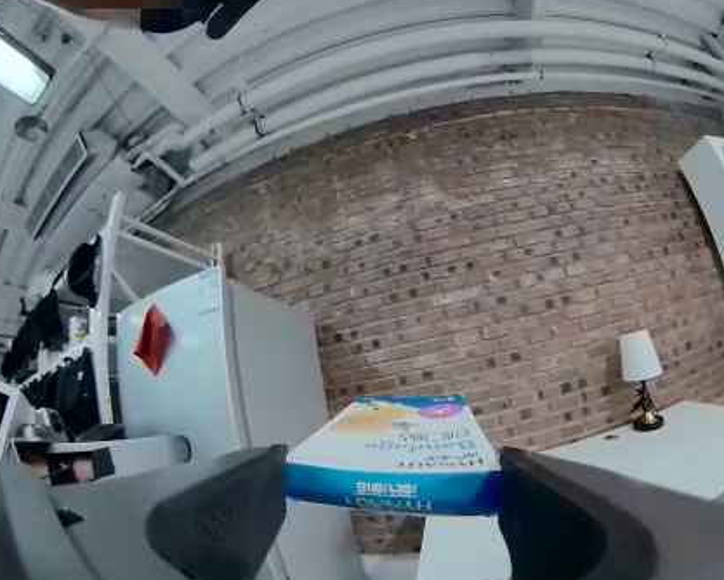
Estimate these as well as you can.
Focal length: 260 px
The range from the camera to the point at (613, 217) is 0.928 m.
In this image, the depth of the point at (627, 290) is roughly 0.841 m.
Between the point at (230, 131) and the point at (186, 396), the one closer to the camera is the point at (186, 396).
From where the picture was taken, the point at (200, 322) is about 0.605 m away.
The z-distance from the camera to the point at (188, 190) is 1.612 m.
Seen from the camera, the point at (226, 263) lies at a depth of 1.424 m.
